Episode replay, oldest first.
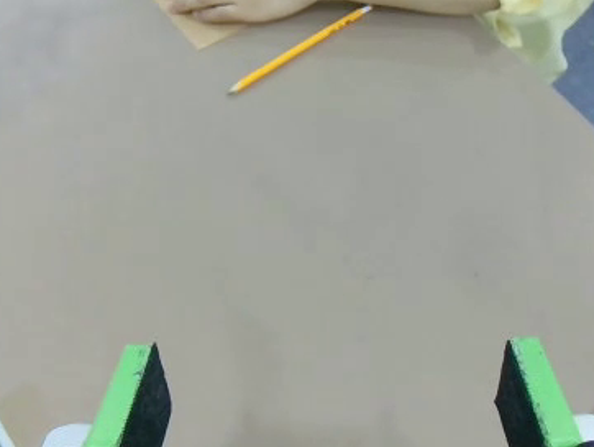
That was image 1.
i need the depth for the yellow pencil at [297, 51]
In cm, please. 56 centimeters
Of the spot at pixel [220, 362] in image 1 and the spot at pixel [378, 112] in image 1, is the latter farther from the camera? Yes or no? yes
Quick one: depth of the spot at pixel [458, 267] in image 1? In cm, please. 48 centimeters
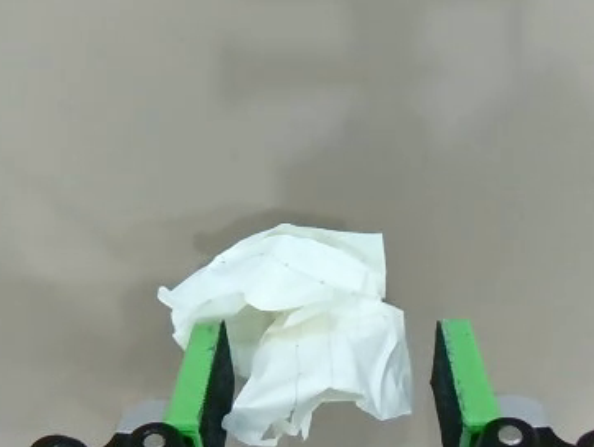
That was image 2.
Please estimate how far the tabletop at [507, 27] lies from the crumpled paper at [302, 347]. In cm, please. 10 centimeters
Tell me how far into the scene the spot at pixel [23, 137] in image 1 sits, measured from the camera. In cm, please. 53 centimeters
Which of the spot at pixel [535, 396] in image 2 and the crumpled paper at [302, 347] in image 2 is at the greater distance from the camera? the spot at pixel [535, 396] in image 2
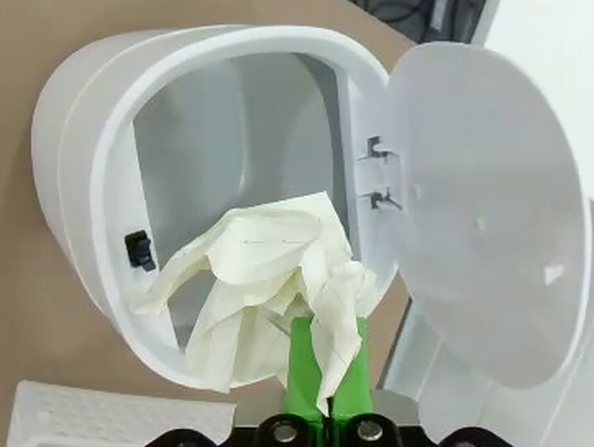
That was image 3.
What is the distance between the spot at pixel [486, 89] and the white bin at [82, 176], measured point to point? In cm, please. 13 centimeters
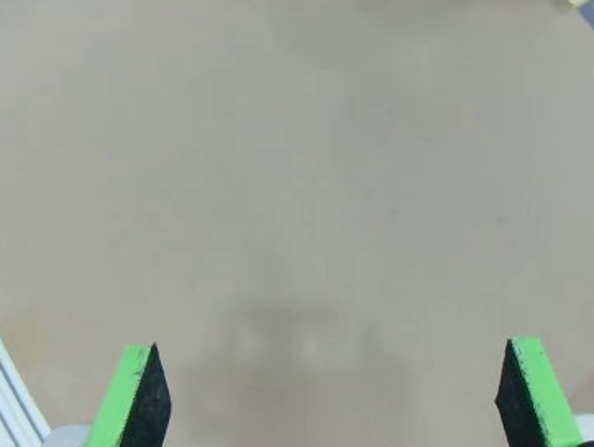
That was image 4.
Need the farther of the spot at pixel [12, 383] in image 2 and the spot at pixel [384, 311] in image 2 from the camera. the spot at pixel [12, 383] in image 2
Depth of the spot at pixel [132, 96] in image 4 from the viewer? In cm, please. 48 centimeters
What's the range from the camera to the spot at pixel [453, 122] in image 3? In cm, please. 19 centimeters
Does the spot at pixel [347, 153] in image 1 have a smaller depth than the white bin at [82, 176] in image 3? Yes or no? no
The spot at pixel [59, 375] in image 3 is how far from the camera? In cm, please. 32 centimeters
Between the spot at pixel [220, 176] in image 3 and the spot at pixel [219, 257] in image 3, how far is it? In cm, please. 22 centimeters
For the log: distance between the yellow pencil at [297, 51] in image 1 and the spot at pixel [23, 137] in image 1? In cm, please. 28 centimeters
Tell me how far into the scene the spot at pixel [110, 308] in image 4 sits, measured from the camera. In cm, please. 44 centimeters
